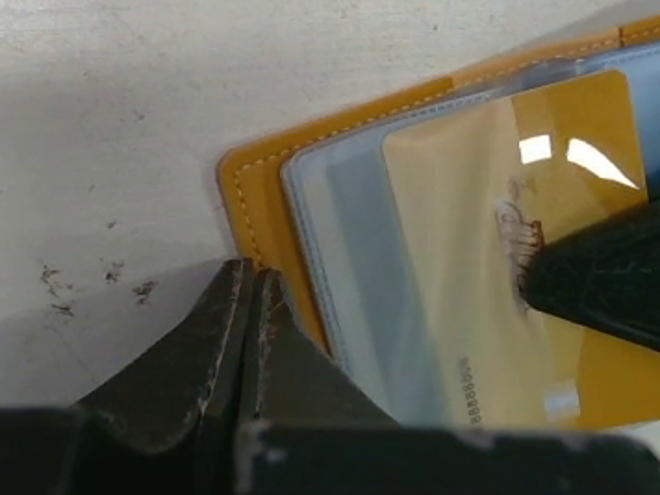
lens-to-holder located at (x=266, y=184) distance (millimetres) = 148
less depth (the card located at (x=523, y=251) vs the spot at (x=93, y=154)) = spot at (x=93, y=154)
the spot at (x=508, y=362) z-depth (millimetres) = 174
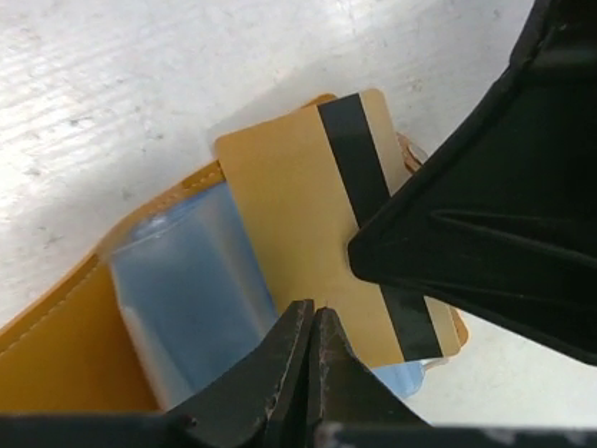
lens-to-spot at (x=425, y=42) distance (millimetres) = 199
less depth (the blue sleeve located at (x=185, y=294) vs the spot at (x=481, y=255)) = spot at (x=481, y=255)
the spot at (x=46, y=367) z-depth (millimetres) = 159
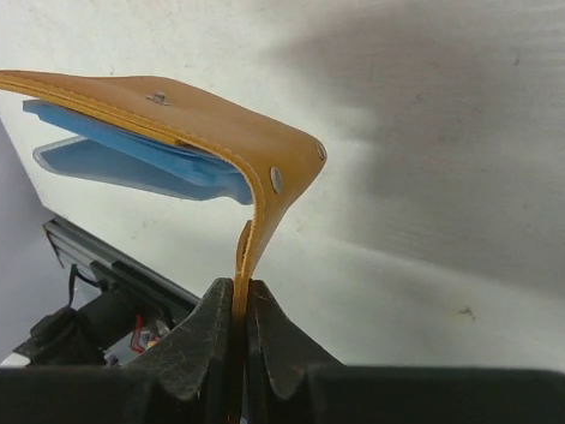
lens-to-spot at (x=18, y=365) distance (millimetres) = 478
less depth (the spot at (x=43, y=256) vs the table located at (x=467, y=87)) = table located at (x=467, y=87)
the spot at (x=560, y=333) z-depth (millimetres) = 193
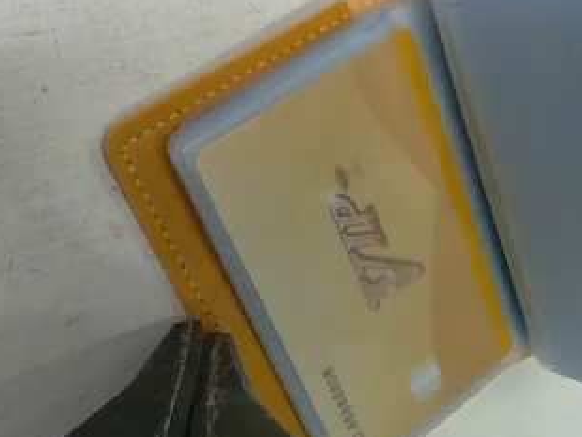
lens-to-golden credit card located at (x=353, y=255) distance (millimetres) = 157
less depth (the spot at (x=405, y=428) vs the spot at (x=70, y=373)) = spot at (x=70, y=373)
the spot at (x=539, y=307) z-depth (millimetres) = 177
